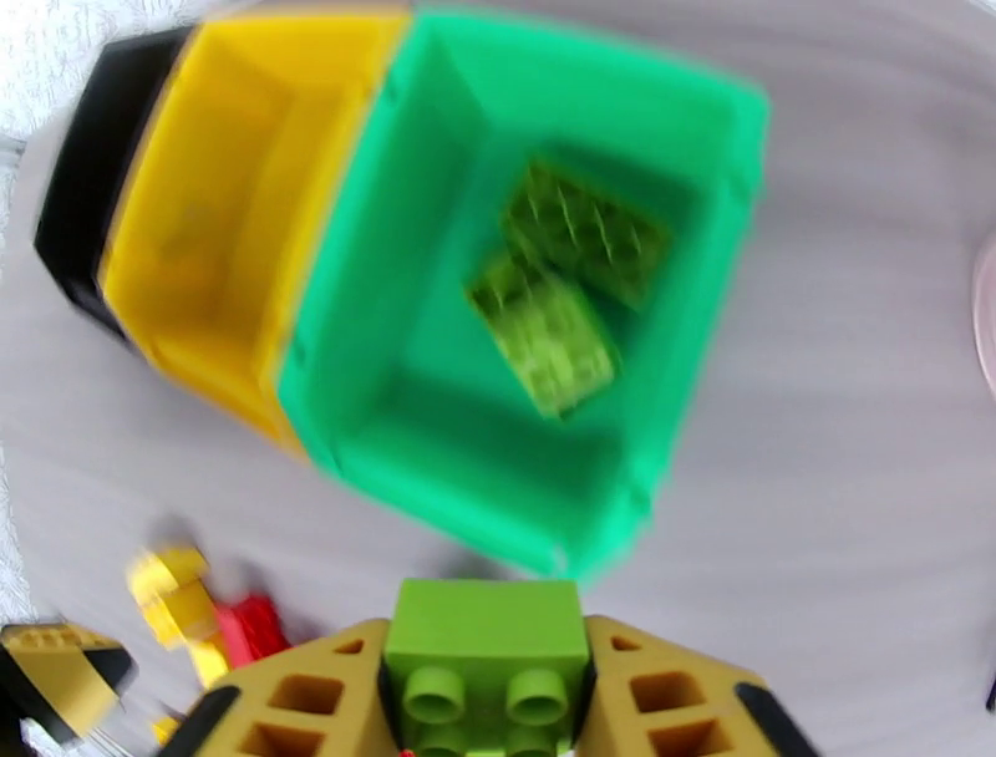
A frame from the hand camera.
[request] Does a move to the right take the gripper toward the green container at <697, 313>?
A) Yes B) No
[reply] A)
[request] If the robot picked up the green container at <697, 313>, would it need to carry it left or right to reach the light green lego at <486, 643>?
A) right B) left
[reply] B)
[request] On screen, relative to the green container at <697, 313>, is the light green lego at <486, 643> up or down?
A) up B) down
[reply] B)
[request] is the green container at <697, 313> farther from the camera than the light green lego at <486, 643> or closer? select one please
A) farther B) closer
[reply] A)
